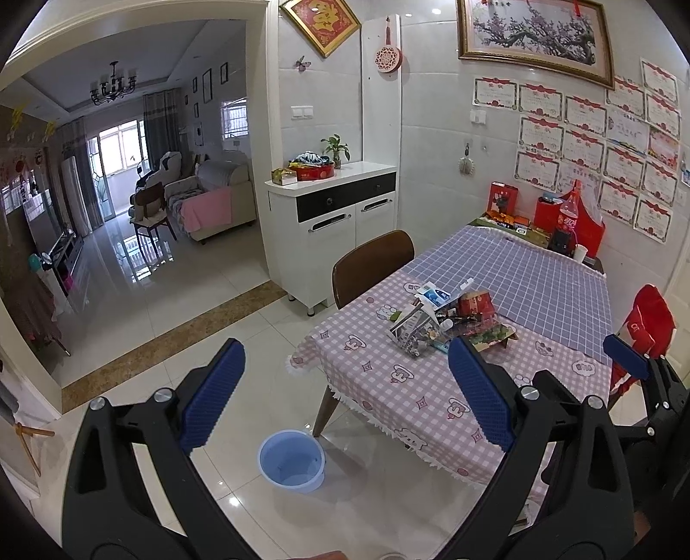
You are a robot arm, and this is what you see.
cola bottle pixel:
(568, 213)
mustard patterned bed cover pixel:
not in frame
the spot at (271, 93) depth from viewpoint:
50.8 inches
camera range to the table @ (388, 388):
21.1 inches
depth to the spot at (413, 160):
69.7 inches
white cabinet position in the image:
(332, 216)
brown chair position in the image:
(373, 267)
